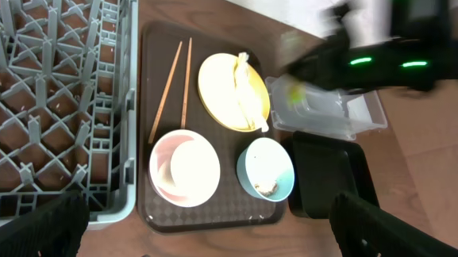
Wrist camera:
**What's the z-distance of the black tray near column 232, row 209 from the camera? A rough figure will do. Reply in plain English.**
The distance from the camera to the black tray near column 232, row 209 comes out to 47 centimeters.

**what's the side-to-side gap from the fingers to the black tray near column 232, row 209
A rough figure will do. Reply in plain English.**
The side offset from the fingertips to the black tray near column 232, row 209 works out to 5 centimeters to the right.

